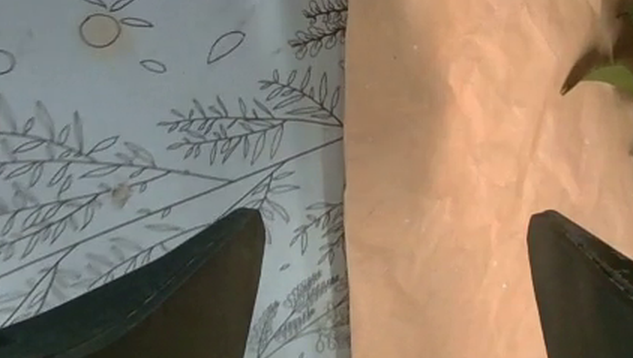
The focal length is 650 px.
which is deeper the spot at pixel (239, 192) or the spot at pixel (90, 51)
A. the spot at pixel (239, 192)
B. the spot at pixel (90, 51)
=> A
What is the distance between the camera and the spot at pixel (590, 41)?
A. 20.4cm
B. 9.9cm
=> A
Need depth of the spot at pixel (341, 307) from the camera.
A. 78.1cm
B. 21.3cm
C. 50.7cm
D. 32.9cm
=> B
